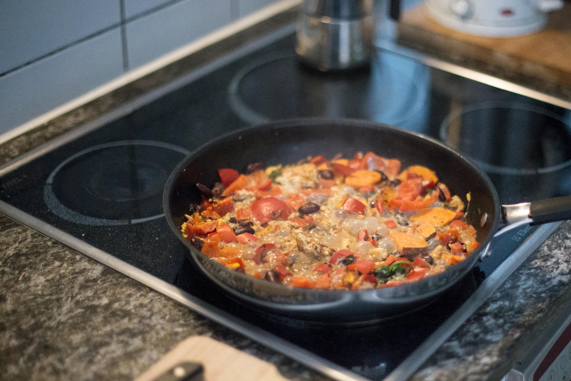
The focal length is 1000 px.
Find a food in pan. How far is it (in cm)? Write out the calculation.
Pixel: (331, 223)
Edges: (186, 221), (474, 229)
Size in the image = √((474 − 186)² + (229 − 221)²) = 288 px
True size ≈ 24.0 cm
Distance from the camera = focal length × true size / size in the image = 1000 × 24.0 / 288 = 83.3 cm
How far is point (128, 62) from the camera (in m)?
1.029
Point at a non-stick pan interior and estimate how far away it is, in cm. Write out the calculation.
Pixel: (329, 144)
Edges: (167, 187), (496, 221)
Size in the image = √((496 − 167)² + (221 − 187)²) = 331 px
True size ≈ 28.6 cm
Distance from the camera = focal length × true size / size in the image = 1000 × 28.6 / 331 = 86.4 cm
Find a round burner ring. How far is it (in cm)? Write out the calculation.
Pixel: (329, 93)
Edges: (229, 90), (425, 96)
Size in the image = √((425 − 229)² + (96 − 90)²) = 196 px
True size ≈ 20.9 cm
Distance from the camera = focal length × true size / size in the image = 1000 × 20.9 / 196 = 106.6 cm
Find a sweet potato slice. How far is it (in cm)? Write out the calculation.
Pixel: (434, 216)
Edges: (410, 218), (455, 216)
Size in the image = √((455 − 410)² + (218 − 216)²) = 45 px
True size ≈ 3.9 cm
Distance from the camera = focal length × true size / size in the image = 1000 × 3.9 / 45 = 86.7 cm
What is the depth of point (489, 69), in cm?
111.2
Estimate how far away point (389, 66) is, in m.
1.118
